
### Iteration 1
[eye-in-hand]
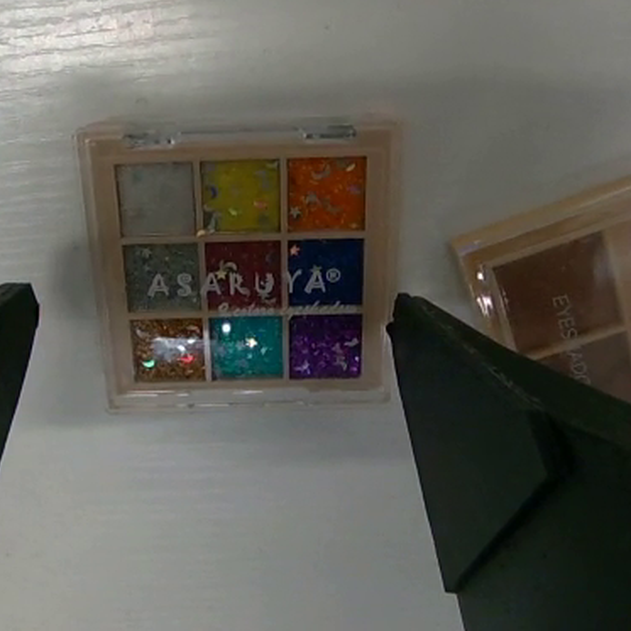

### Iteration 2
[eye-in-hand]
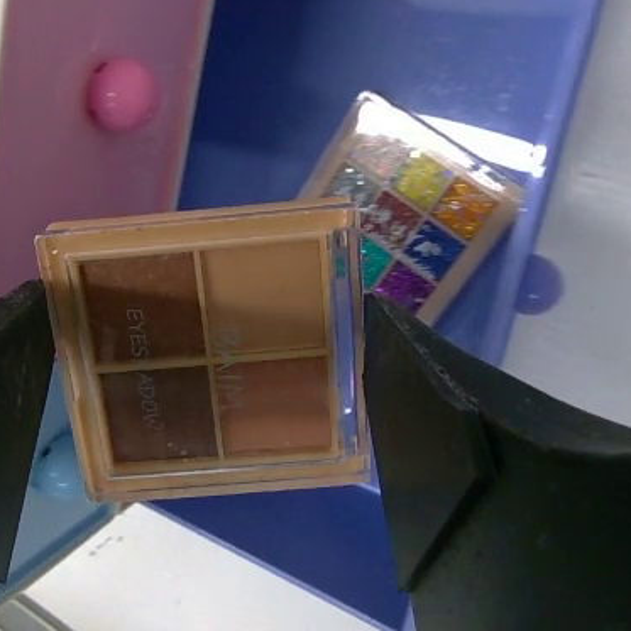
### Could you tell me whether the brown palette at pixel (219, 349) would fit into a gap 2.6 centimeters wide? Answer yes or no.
No

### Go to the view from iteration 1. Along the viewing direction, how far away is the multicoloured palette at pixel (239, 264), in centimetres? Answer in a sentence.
The multicoloured palette at pixel (239, 264) appears at a camera distance of 15.6 centimeters.

